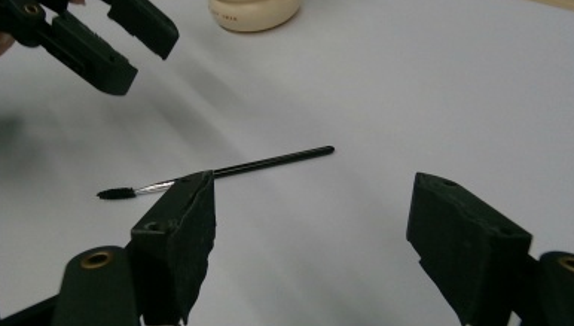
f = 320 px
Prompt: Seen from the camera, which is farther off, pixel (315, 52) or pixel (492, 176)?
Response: pixel (315, 52)

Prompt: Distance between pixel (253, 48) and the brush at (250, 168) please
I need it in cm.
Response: 15.5

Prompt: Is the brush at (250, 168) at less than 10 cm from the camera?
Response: no

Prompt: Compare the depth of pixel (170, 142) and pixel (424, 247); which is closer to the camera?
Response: pixel (424, 247)

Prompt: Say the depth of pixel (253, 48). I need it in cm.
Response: 32.7

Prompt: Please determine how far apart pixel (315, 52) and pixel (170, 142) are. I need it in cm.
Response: 15.9

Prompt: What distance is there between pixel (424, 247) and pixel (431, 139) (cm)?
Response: 15.7

